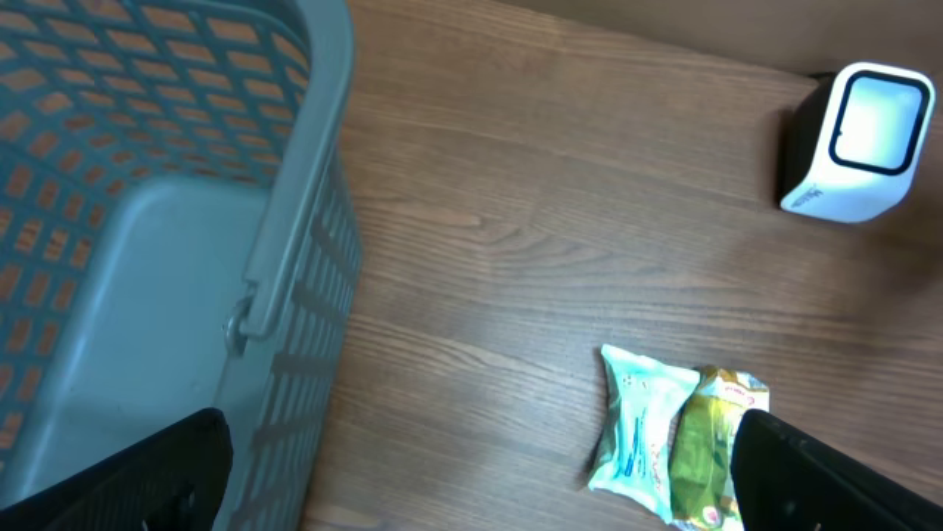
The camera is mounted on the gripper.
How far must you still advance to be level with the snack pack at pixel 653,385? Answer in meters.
About 0.257 meters along the axis.
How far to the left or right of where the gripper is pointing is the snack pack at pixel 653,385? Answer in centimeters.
Close to 15.6 centimeters to the right.
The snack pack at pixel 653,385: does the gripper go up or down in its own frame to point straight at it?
You'd move down.
